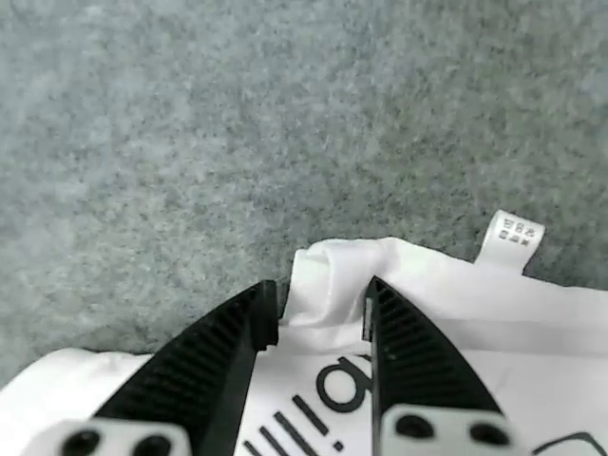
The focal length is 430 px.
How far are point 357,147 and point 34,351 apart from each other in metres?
0.117

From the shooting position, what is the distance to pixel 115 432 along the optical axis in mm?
73

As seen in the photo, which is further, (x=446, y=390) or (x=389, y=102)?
(x=389, y=102)

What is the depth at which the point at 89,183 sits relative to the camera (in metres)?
0.127

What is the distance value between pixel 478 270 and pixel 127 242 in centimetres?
10.1

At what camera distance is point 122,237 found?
12.9cm

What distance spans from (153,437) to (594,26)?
141 mm

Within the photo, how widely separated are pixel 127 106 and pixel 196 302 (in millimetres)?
60

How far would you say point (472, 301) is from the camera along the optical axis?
120 millimetres

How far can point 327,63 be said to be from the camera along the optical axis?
11.9cm

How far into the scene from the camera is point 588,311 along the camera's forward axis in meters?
0.118

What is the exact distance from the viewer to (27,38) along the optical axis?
122 millimetres

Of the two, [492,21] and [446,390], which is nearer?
[446,390]

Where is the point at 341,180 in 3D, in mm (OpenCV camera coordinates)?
(14, -12, 123)

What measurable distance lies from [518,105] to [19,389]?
0.166 m

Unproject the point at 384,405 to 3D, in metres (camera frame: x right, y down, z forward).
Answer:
(0.017, 0.034, 0.082)

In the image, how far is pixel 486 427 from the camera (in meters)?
0.075

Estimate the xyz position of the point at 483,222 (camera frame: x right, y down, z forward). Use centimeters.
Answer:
(5.4, 0.0, 12.2)

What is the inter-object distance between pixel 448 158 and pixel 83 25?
108 mm

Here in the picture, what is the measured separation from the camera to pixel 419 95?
0.389 ft
